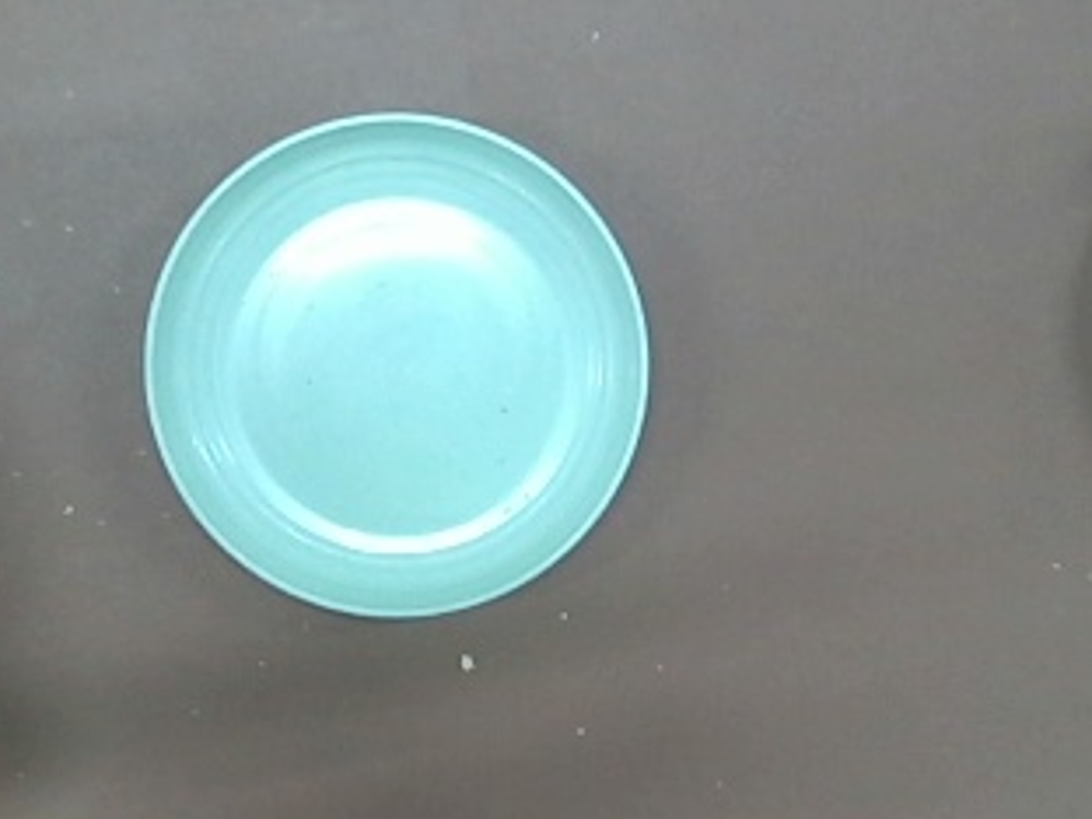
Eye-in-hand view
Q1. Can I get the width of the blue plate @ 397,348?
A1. 19.8 centimetres.

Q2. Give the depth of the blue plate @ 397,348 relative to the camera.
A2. 55.3 centimetres.

